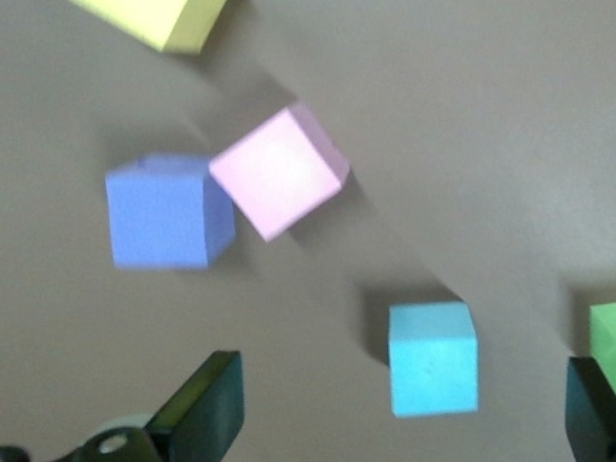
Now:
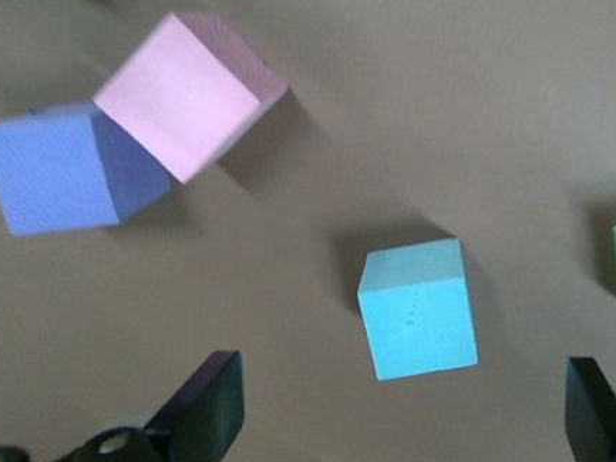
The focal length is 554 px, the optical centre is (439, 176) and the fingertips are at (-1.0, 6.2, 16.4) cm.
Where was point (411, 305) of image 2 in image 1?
[430, 355]
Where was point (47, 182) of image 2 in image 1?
[156, 227]
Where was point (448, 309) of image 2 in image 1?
[460, 361]
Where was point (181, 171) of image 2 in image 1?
[266, 230]
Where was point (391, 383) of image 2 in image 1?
[404, 420]
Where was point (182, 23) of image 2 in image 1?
[292, 118]
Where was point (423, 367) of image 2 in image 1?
[433, 409]
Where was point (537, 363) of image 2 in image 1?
[517, 412]
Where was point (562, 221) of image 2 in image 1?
[551, 297]
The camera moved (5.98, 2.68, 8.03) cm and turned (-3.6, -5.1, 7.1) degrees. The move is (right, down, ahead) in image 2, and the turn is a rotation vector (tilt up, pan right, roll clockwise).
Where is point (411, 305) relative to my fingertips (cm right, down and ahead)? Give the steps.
Match in image 1: (430, 355)
Lens distortion: small
Corrected for the turn = (430, 355) rotated by (3.6, 5.1, -7.1) degrees = (499, 315)
Shift in x = 499 - 411 = 88 px
Pixels from centre = 499 - 439 = 60 px
Depth = (focal length × move right - pixels from centre × move ahead) / shift = (554 × 5.98 - 60 × 8.03) / 88 = (3312.92 - 481.8) / 88 = 2831.12 / 88 = 32.2 cm
Right of the camera = (x - centre x) × depth / focal length = (411 - 439) × 32.2 / 554 = -1.6 cm
Down from the camera = (y - centre y) × depth / focal length = (305 - 176) × 32.2 / 554 = 7.5 cm
From the fingertips = (right, down, depth) - fingertips = (-1.6, 7.5, 32.2) - (-1.0, 6.2, 16.4) = (-0.6, 1.3, 15.8) cm
Would closing now pinch that exact spot? no
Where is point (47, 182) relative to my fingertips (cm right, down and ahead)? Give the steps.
Match in image 1: (156, 227)
Lens distortion: small
Corrected for the turn = (156, 227) rotated by (3.6, 5.1, -7.1) degrees = (223, 221)
Shift in x = 223 - 47 = 176 px
Pixels from centre = 223 - 439 = -216 px
Depth = (focal length × move right - pixels from centre × move ahead) / shift = (554 × 5.98 - (-216) × 8.03) / 176 = (3312.92 - (-1734.48)) / 176 = 5047.4 / 176 = 28.7 cm
Right of the camera ≈ -20.6 cm
Down from the camera ≈ 0.3 cm
From the fingertips = (right, down, depth) - fingertips = (-20.6, 0.3, 28.7) - (-1.0, 6.2, 16.4) = (-19.6, -5.9, 12.3) cm
Would closing now pinch that exact spot? no
